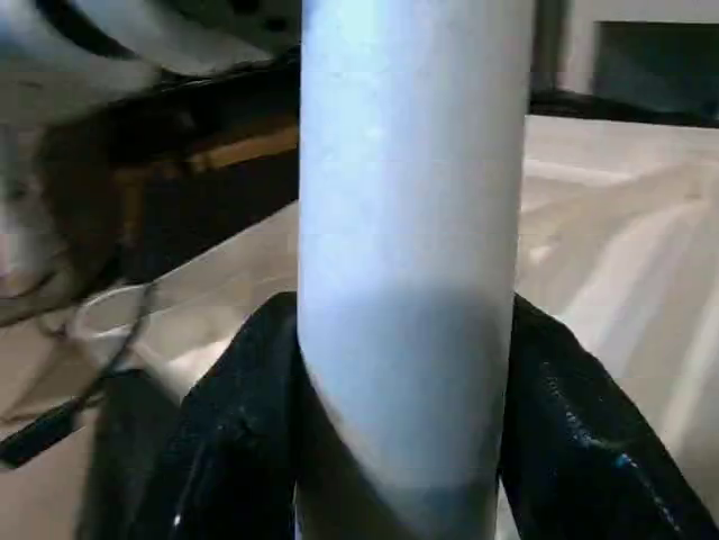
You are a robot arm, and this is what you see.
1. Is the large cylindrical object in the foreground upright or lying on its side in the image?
Upright
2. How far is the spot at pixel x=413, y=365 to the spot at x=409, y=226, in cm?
2.2 cm
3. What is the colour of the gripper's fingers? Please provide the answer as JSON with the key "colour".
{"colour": "black"}
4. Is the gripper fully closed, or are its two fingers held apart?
Open, with fingers apart
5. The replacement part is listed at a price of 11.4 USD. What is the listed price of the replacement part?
11.4 USD
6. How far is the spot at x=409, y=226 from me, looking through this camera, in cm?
6.7 cm
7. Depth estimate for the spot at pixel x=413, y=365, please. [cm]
7.0 cm
